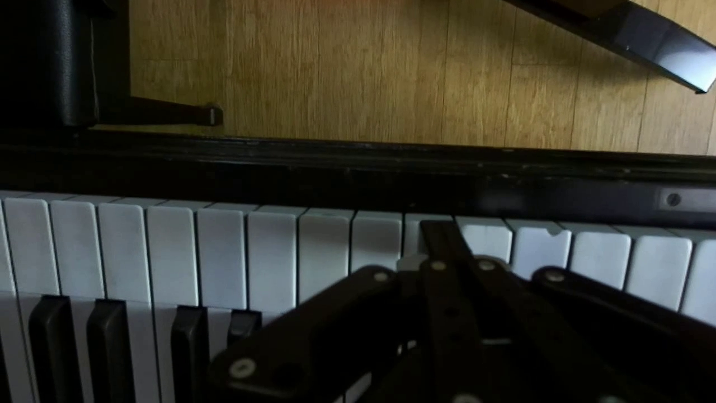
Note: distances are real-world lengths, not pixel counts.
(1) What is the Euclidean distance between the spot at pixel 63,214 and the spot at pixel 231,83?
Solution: 776 millimeters
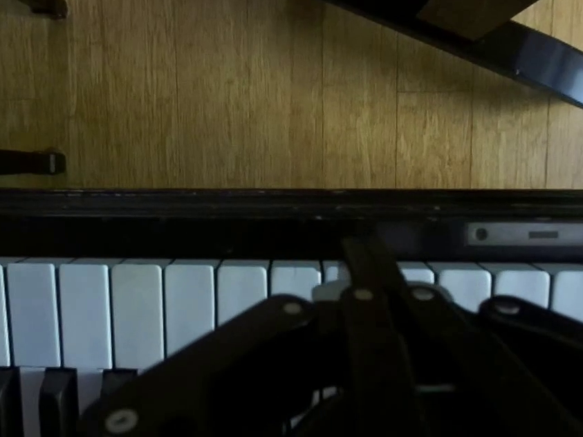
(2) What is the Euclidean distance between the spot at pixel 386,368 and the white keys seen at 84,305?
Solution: 168 millimeters
